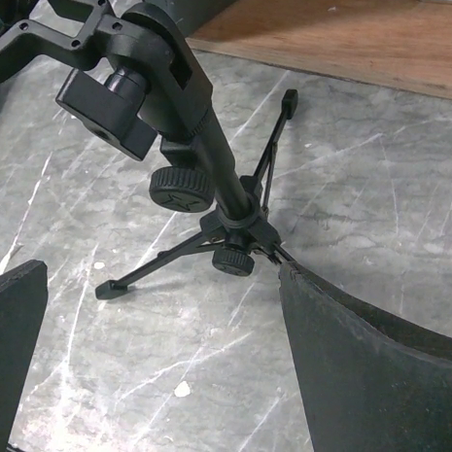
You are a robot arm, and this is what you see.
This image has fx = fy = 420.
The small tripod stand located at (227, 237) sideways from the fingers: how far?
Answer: right 3.2 cm
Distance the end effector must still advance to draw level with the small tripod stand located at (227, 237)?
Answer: 5.2 cm
